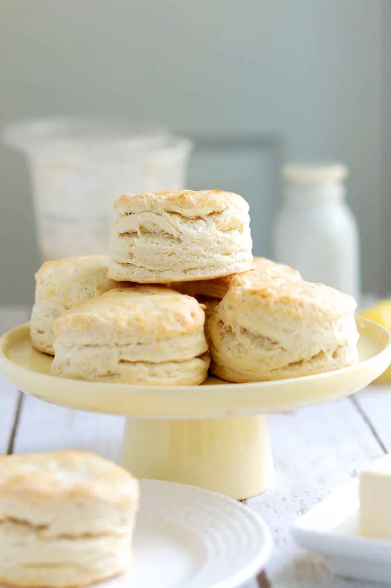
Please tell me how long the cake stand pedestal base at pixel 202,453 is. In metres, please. It's 0.070 m long.
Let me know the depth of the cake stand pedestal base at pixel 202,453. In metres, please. 0.579 m, roughly.
